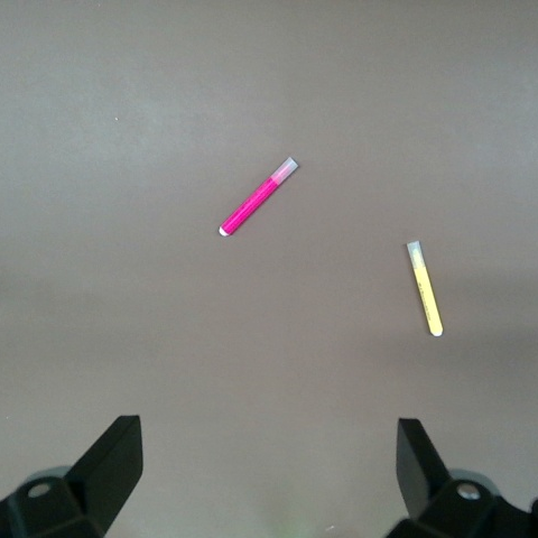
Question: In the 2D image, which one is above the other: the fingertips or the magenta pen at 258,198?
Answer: the magenta pen at 258,198

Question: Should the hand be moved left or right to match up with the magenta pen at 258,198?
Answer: left

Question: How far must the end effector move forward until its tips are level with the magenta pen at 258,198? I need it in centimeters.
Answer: roughly 41.2 cm

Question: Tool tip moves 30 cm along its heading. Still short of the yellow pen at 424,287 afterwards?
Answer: yes

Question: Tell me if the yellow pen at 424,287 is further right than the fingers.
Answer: yes

